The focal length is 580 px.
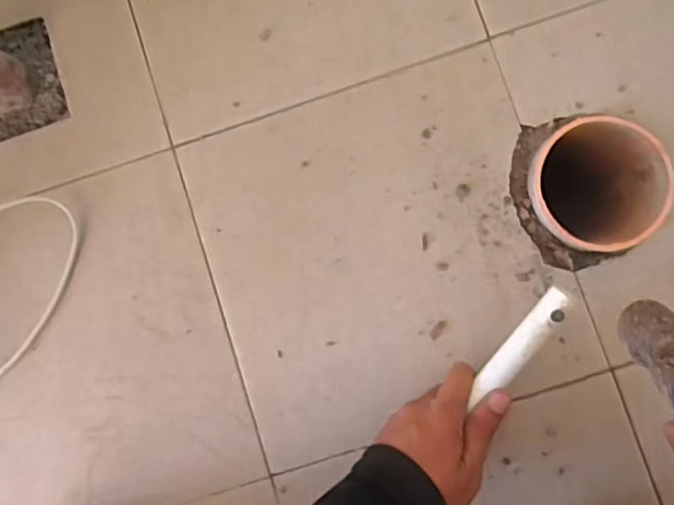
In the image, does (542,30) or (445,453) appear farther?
(542,30)

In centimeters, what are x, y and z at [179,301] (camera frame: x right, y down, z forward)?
(-13.8, 4.1, 52.0)

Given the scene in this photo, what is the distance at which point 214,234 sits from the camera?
519mm

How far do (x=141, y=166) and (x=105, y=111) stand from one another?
0.206 ft

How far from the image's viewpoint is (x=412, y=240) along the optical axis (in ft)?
1.639

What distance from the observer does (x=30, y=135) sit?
1.765 feet

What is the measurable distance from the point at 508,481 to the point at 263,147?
0.350 metres

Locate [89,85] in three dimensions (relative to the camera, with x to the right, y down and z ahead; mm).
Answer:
(-227, -155, 527)

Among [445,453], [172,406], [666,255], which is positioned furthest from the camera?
[172,406]

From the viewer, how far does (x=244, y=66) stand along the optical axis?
1.681ft

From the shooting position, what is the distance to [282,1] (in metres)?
0.509

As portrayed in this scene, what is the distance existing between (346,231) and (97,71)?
273 millimetres

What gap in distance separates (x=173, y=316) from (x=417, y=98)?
289 millimetres

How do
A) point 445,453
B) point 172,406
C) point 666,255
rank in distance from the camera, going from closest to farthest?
point 445,453
point 666,255
point 172,406

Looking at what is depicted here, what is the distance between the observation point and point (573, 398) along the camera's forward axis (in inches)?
19.00

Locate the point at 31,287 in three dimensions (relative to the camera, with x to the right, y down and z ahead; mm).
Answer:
(-269, 29, 525)

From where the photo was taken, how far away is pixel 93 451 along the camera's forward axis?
525 mm

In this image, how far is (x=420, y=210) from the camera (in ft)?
1.638

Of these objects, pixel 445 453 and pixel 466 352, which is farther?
pixel 466 352

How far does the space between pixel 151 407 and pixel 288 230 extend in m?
0.195

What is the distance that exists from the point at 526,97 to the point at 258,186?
24.7cm

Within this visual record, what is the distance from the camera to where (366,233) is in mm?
505
